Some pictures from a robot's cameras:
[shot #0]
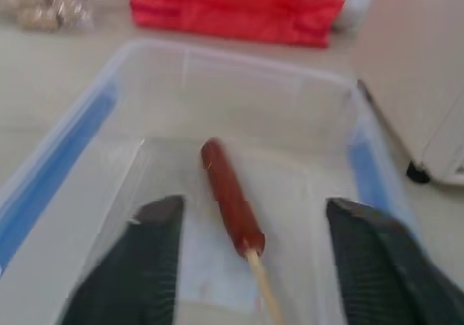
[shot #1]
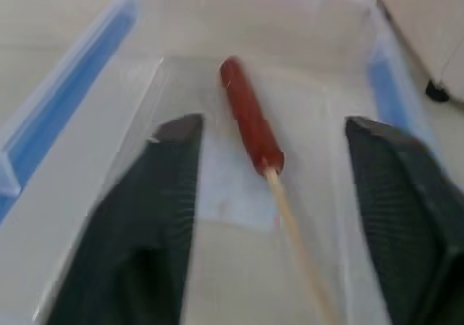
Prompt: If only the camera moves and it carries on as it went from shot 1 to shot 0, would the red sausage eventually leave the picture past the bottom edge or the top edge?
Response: the bottom edge

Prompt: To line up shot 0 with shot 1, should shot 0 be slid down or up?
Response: up

